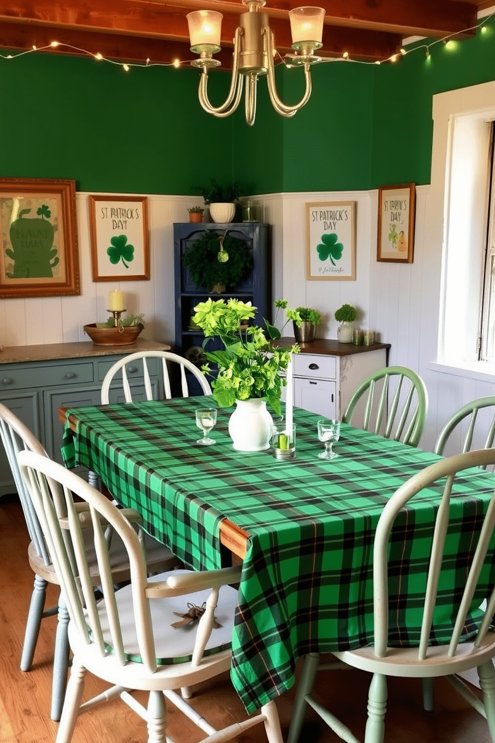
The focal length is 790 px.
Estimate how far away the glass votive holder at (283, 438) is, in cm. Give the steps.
Endpoints: (283, 421), (283, 460)
Real span ≈ 12.1 cm
Span in the image = 460 - 421 = 39 px
Depth = focal length * real span / span in the image = 790 * 12.1 / 39 = 245.1 cm
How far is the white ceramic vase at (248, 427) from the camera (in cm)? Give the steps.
Endpoints: (251, 398), (251, 451)
Real span ≈ 17.0 cm
Span in the image = 451 - 398 = 53 px
Depth = focal length * real span / span in the image = 790 * 17.0 / 53 = 253.4 cm
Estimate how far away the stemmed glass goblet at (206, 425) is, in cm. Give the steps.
Endpoints: (206, 408), (206, 445)
Real span ≈ 12.2 cm
Span in the image = 445 - 408 = 37 px
Depth = focal length * real span / span in the image = 790 * 12.2 / 37 = 260.5 cm
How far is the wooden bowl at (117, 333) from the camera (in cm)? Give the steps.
Endpoints: (83, 330), (142, 329)
Real span ≈ 34.9 cm
Span in the image = sqrt((142 - 83)^2 + (330 - 329)^2) = 59 px
Depth = focal length * real span / span in the image = 790 * 34.9 / 59 = 467.3 cm
